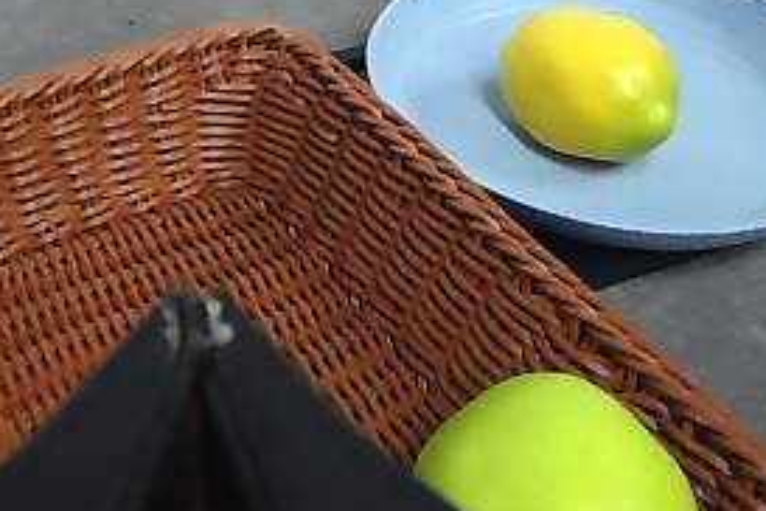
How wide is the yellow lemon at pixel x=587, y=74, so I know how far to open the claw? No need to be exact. roughly 7 cm
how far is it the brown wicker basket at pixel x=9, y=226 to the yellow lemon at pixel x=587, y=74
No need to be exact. roughly 22 cm
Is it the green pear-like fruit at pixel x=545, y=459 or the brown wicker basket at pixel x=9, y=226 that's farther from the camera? the brown wicker basket
